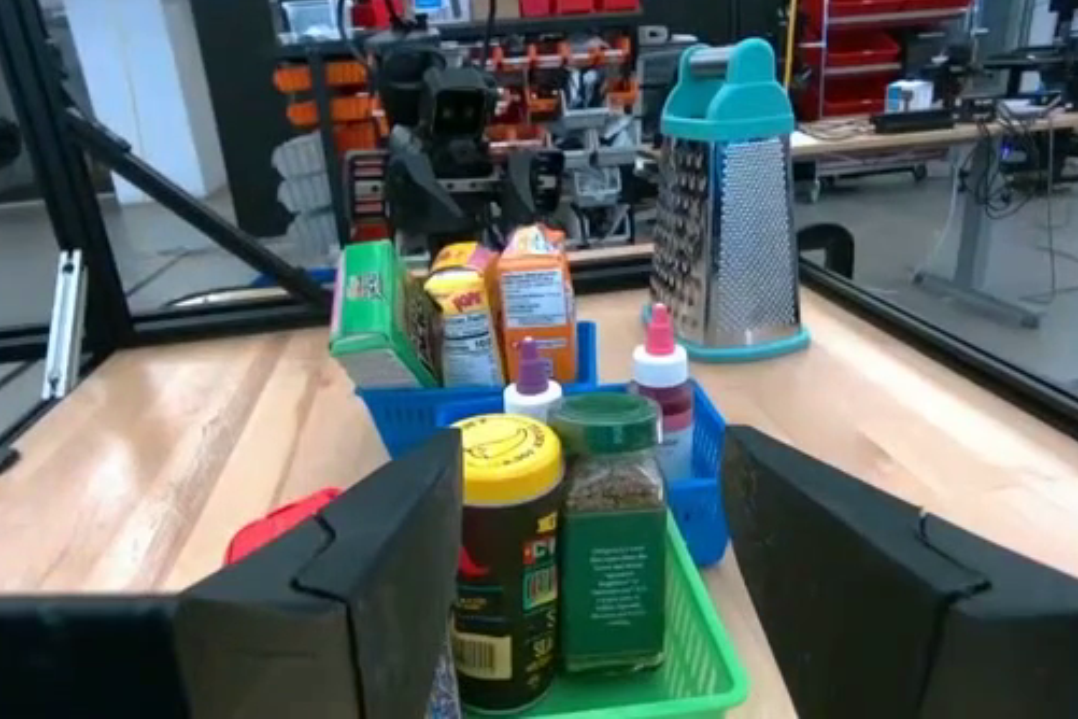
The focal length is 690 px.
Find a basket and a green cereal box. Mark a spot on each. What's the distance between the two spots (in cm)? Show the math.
Basket: at (401, 407), depth ≈ 42.3 cm
Green cereal box: at (381, 343), depth ≈ 38.9 cm
Difference across the image ≈ 4.0 cm
Depth difference = 42.3 − 38.9 = 3.4 cm
Total distance = √(difference across the image² + depth difference²) = √(4.0² + 3.4²) = 5.2 cm
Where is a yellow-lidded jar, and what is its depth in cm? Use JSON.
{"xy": [511, 446], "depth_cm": 24.8}
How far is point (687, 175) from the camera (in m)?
0.56
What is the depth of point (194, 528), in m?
0.41
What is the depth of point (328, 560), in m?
0.06
